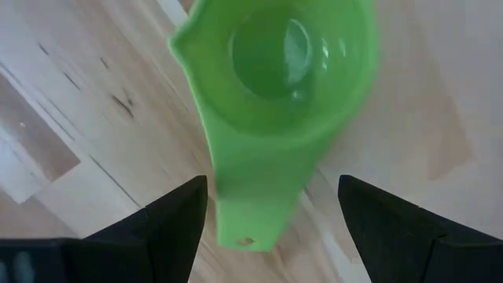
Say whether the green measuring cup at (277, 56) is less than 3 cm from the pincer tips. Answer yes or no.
No.
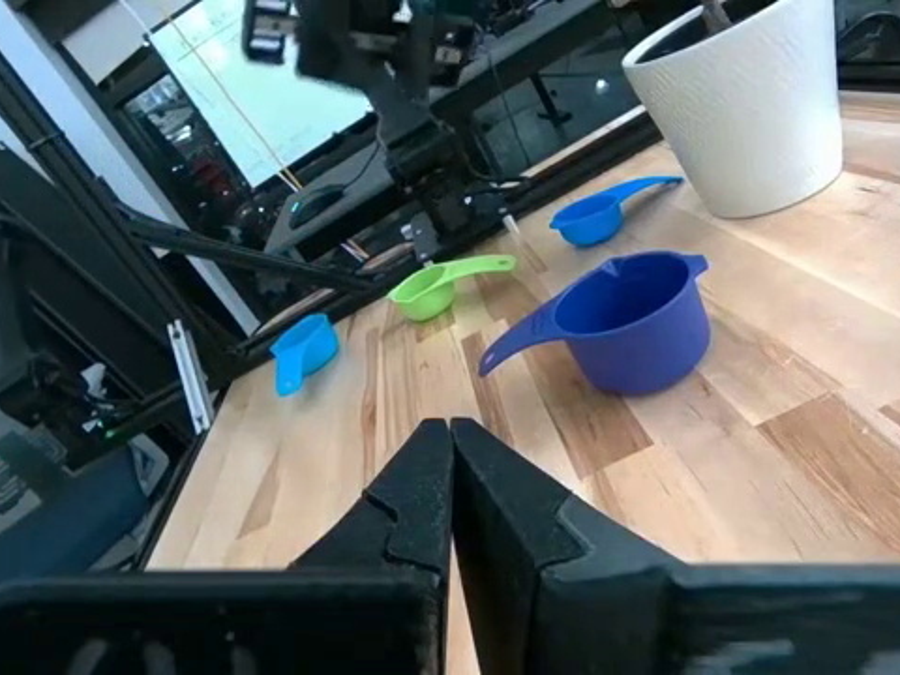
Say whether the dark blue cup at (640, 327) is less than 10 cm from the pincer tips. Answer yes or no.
No.
